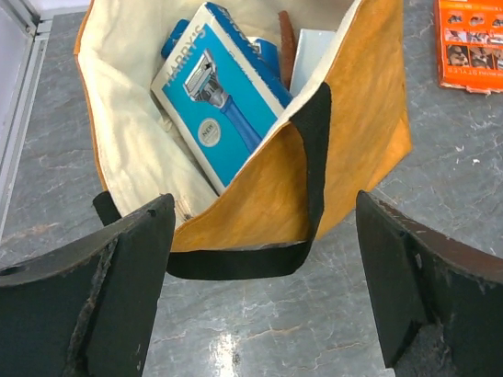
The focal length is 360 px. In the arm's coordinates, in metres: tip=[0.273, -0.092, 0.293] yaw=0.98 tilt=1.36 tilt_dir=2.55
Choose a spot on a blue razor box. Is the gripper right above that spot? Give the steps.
Blue razor box: pixel (222, 97)
Where the gripper would land: (275, 297)
Error right in the picture ≈ -0.045 m
Error up in the picture ≈ 0.160 m
Picture right, in the arm's axes = (cos(yaw), sin(yaw)) = (cos(0.98), sin(0.98)) = (0.557, 0.830)
Picture up, in the arm's axes = (-sin(yaw), cos(yaw)) = (-0.830, 0.557)
Move = error right · picture right + error up · picture up = -0.045 · (0.557, 0.830) + 0.160 · (-0.830, 0.557) = (-0.158, 0.052) m
Target = tip + move = (0.273, -0.092) + (-0.158, 0.052) = (0.115, -0.040) m
Distance to move = √((-0.158)² + 0.052²) = 0.166 m
Lined up (within 0.02 m)? 0.166 ≥ 0.02, so no
